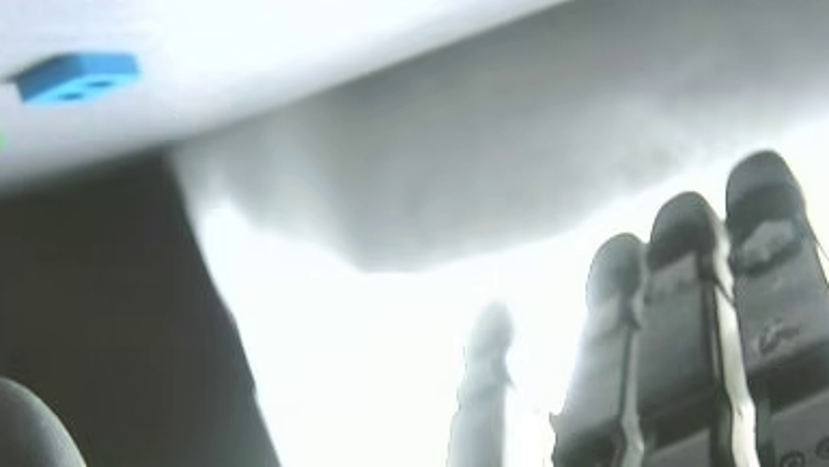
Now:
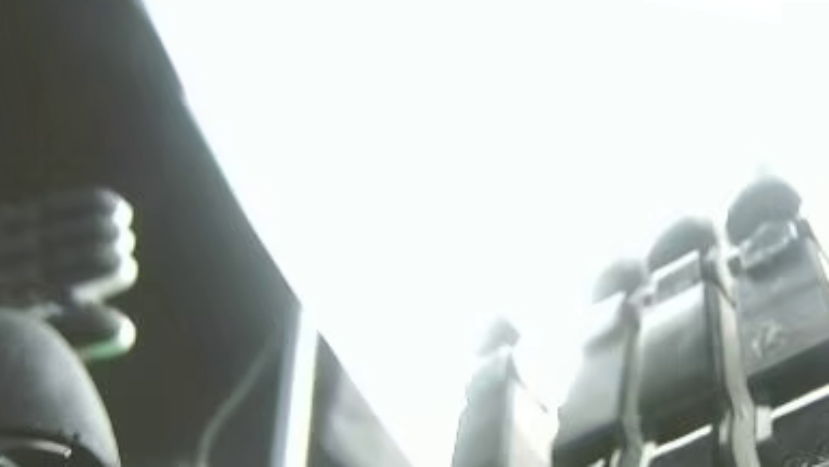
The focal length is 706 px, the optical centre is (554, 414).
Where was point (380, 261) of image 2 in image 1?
out of view
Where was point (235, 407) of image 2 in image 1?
out of view
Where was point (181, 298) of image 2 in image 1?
out of view
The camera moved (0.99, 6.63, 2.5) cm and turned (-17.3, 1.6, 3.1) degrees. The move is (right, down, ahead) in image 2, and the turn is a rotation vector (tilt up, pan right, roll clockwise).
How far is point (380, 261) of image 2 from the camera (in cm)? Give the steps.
Match in image 1: out of view, so can't triangulate
Estimated depth ≈ 56.4 cm
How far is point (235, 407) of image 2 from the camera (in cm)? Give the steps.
Match in image 1: out of view, so can't triangulate
Estimated depth ≈ 60.1 cm
